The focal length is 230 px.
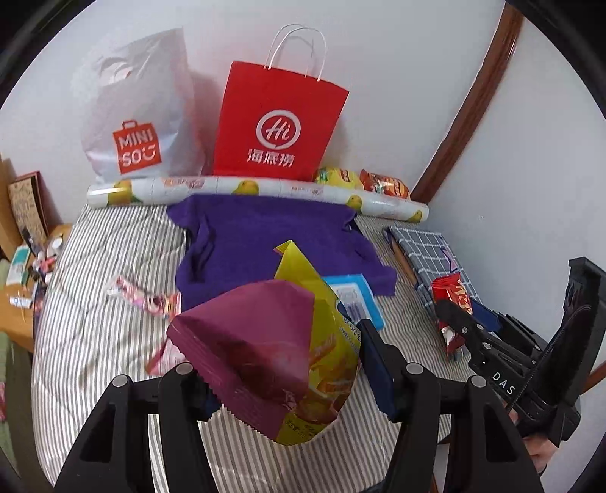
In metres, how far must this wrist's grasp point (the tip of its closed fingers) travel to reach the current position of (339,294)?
0.177

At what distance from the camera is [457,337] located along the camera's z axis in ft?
0.517

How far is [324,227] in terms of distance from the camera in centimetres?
47.4

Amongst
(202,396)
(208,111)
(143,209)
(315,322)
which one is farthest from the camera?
(208,111)

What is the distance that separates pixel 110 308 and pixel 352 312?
332mm

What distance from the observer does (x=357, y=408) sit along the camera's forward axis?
0.260 meters

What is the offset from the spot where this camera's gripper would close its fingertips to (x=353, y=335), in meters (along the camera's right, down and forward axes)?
(0.025, -0.003, -0.031)

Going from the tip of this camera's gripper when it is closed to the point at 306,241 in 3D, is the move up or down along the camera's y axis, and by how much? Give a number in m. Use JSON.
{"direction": "up", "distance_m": 0.076}

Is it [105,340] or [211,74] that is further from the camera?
[211,74]

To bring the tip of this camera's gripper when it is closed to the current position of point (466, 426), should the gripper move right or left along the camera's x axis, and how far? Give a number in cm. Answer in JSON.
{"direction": "right", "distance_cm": 5.6}

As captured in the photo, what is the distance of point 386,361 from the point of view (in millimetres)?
78

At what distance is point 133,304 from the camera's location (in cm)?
25.5

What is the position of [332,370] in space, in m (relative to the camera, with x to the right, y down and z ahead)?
(0.014, 0.044, 0.088)

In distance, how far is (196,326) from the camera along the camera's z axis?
73 mm

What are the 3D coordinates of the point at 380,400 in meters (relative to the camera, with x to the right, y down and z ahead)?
(0.031, 0.052, 0.073)

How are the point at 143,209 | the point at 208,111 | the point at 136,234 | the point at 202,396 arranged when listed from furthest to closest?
1. the point at 208,111
2. the point at 143,209
3. the point at 136,234
4. the point at 202,396

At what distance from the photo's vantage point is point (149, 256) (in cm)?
31.2

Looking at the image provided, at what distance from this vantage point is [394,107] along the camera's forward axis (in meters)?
0.498

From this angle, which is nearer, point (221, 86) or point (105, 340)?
point (105, 340)

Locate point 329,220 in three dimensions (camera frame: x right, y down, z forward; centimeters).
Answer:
(6.5, -9.0, 48.1)

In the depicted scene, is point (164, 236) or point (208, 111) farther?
point (208, 111)

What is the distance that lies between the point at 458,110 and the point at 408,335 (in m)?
0.730

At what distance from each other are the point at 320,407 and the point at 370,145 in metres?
0.678

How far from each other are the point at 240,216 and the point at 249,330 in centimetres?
37.0

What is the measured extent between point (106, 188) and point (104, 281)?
185mm

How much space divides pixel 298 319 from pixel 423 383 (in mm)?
53

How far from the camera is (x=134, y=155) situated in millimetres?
309
